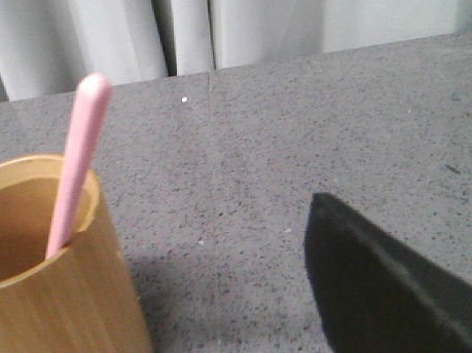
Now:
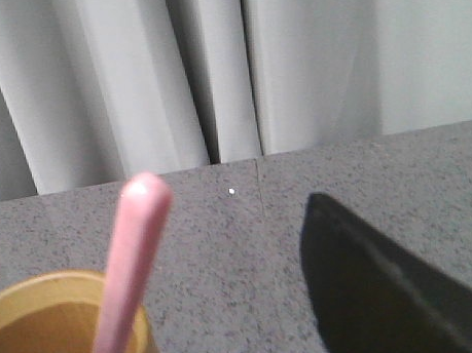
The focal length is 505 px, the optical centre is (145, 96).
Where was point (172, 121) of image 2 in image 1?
[133, 36]
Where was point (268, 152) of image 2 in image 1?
[220, 66]
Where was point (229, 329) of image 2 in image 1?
[172, 208]
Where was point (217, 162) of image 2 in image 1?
[174, 74]
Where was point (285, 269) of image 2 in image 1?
[222, 163]
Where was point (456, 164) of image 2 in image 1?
[376, 79]
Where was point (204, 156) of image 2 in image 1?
[162, 68]
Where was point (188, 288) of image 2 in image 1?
[141, 178]
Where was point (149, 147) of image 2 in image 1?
[112, 59]
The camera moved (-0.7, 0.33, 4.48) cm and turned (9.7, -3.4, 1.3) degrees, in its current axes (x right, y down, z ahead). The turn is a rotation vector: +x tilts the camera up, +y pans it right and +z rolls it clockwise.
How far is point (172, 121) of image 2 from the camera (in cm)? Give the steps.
Match in image 1: (133, 36)
Lens distortion: small
Corrected for the turn = (133, 36) rotated by (-9.7, 3.4, -1.3) degrees = (163, 122)
Parallax in x = 163 - 172 = -9 px, too small to triangulate
Depth ~ 49.1 cm
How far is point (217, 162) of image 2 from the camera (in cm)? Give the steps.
Match in image 1: (174, 74)
Lens distortion: small
Corrected for the turn = (174, 74) rotated by (-9.7, 3.4, -1.3) degrees = (205, 159)
Parallax in x = 205 - 217 = -12 px
Pixels from centre = 205 - 145 = 60 px
Depth = (focal length * move right - pixels from centre * move ahead) / parallax = (505 * (-0.7) - 60 * 4.48) / (-12) = (-353.5 - 268.8) / (-12) = -622.3 / (-12) = 51.9 cm
